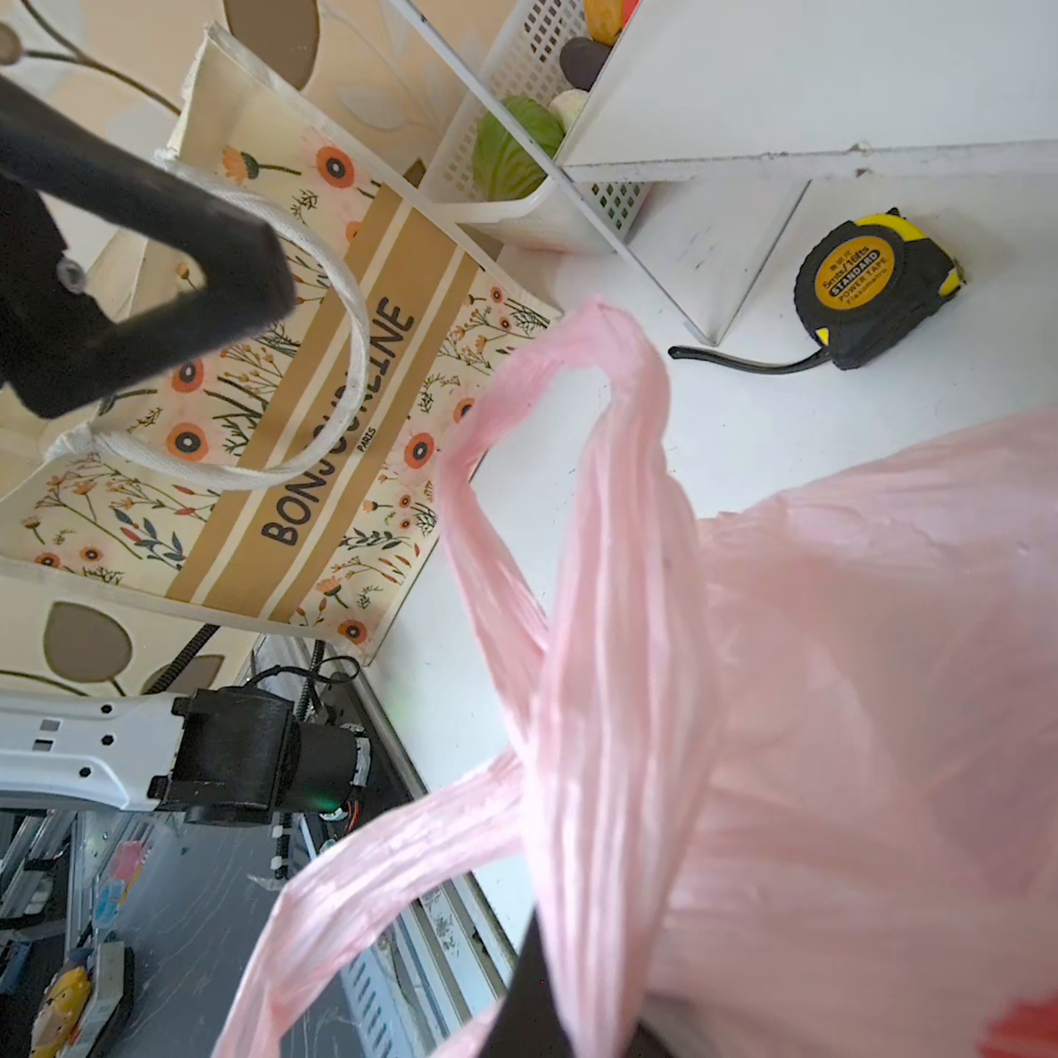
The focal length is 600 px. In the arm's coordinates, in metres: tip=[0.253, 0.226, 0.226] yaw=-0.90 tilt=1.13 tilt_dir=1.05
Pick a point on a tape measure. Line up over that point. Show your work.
Tape measure: pixel (874, 279)
Where the gripper would land: (921, 865)
Gap right in the image ≈ 0.050 m, ignoring height (the point only appears left of the landing spot because of the viewpoint)
Gap up in the image ≈ 0.250 m
Image right, in the arm's axes = (cos(yaw), sin(yaw)) = (cos(-0.90), sin(-0.90)) = (0.622, -0.783)
Image up, in the arm's axes = (-sin(yaw), cos(yaw)) = (0.783, 0.622)
Move = gap right · image right + gap up · image up = 0.050 · (0.622, -0.783) + 0.250 · (0.783, 0.622) = (0.227, 0.116) m
Target = tip + move = (0.253, 0.226) + (0.227, 0.116) = (0.480, 0.342) m
Length of the move = √(0.227² + 0.116²) = 0.255 m
Lined up before the move (within 0.02 m)? 0.255 ≥ 0.02, so no
